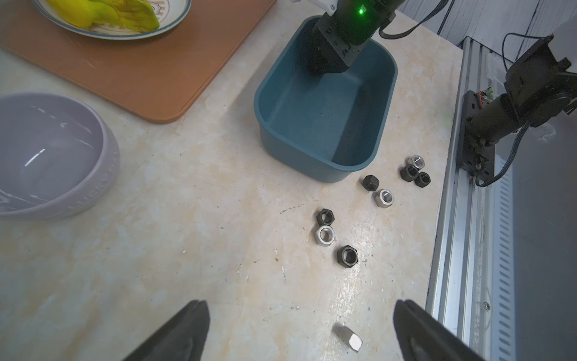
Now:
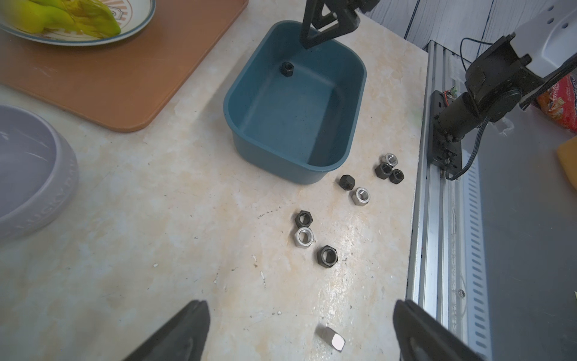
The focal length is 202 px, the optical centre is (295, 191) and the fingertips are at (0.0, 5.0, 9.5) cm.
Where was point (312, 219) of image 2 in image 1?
[333, 218]
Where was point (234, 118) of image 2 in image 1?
[263, 113]
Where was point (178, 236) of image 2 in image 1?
[205, 226]
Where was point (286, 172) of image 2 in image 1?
[310, 169]
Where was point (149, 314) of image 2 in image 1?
[177, 297]
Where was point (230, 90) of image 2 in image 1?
[260, 85]
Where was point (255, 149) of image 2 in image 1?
[281, 145]
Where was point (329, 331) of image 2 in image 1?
[346, 330]
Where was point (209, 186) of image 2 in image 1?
[235, 179]
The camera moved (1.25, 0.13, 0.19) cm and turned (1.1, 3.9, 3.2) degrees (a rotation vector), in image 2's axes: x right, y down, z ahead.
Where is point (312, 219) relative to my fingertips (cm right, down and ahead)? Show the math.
Same point in image 1: (333, 218)
Lens distortion: small
With the camera's turn undone = (333, 218) rotated by (-1.1, -3.9, -3.2) degrees = (321, 220)
Parallax in x = 321 - 312 = 9 px, too small to triangulate
Depth by eye ≈ 26.5 cm
Right of the camera ≈ 2.2 cm
Down from the camera ≈ 3.5 cm
Offset = (right, down, depth) - fingertips = (2.2, 3.5, 26.5) - (0.0, 5.0, 9.5) = (2.2, -1.5, 17.0) cm
Is that point where the fingertips would close? no
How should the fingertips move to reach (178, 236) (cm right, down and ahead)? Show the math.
Same point in image 1: (205, 226)
Lens distortion: small
With the camera's turn undone = (205, 226) rotated by (-1.1, -3.9, -3.2) degrees = (190, 237)
Parallax in x = 190 - 178 = 12 px
Pixels from centre = 190 - 295 = -105 px
Depth = (focal length · move right - pixels from centre · move ahead) / parallax = (202 · 1.25 - (-105) · 0.19) / 12 = (252.5 - (-19.95)) / 12 = 272.45 / 12 = 22.7 cm
Right of the camera ≈ -13.2 cm
Down from the camera ≈ 4.8 cm
Offset = (right, down, depth) - fingertips = (-13.2, 4.8, 22.7) - (0.0, 5.0, 9.5) = (-13.2, -0.2, 13.2) cm
Is that point where the fingertips would close? no
